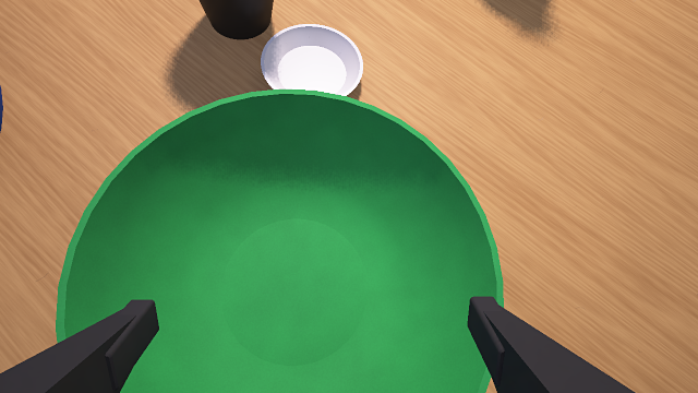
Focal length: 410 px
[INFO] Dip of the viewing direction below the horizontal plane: 66°
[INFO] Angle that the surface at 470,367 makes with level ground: 67°
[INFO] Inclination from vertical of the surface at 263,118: 29°
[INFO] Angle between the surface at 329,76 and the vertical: 90°
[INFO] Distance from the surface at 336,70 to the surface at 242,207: 11.6 cm
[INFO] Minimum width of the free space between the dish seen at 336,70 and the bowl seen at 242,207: 3.6 cm
